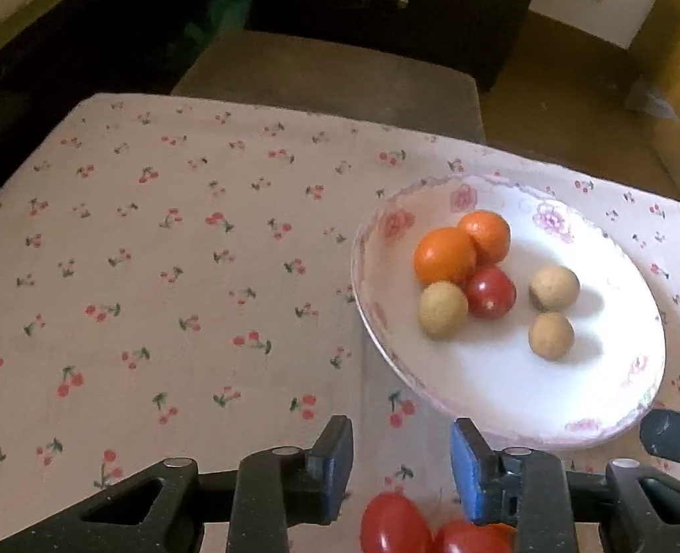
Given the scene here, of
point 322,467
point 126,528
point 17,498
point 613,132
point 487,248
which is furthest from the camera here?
point 613,132

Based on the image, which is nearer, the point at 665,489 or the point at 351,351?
the point at 665,489

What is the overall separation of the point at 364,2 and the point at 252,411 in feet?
2.962

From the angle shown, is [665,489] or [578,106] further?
[578,106]

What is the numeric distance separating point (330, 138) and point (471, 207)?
12.1 centimetres

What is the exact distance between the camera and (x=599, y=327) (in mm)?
274

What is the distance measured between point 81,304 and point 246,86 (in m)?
0.254

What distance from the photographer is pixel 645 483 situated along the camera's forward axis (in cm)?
7.7

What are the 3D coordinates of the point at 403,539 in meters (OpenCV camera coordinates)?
(0.022, 0.101, 0.171)

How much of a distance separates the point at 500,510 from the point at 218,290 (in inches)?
7.91

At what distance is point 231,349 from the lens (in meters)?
0.240

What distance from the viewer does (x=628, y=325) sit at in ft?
0.865

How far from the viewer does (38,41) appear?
321 millimetres

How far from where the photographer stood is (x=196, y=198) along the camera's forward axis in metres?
0.306

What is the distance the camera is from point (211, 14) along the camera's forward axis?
77.2 centimetres

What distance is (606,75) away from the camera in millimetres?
1246

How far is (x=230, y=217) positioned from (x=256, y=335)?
0.088 meters

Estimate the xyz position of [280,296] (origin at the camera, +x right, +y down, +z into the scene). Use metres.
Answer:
(-0.032, 0.011, 0.267)

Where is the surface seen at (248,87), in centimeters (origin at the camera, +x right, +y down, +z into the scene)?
(-8.3, -16.5, 41.1)

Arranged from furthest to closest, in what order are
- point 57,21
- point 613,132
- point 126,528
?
point 613,132
point 57,21
point 126,528

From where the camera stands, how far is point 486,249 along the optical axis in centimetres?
27.3

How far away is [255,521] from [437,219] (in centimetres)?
25.2

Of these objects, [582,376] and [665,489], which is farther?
[582,376]
